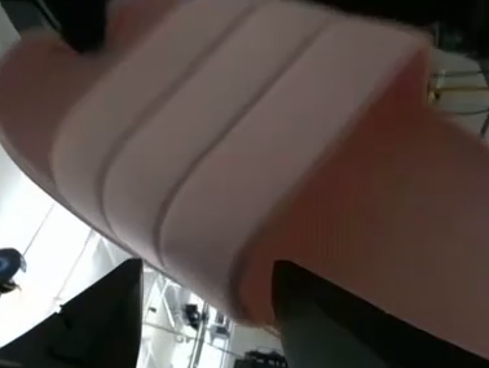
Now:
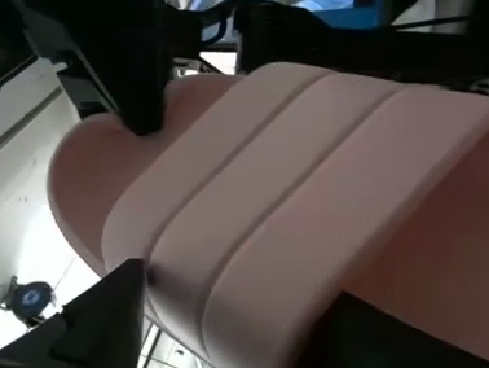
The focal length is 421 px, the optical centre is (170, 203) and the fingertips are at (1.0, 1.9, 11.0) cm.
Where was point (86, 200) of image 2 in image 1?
[33, 123]
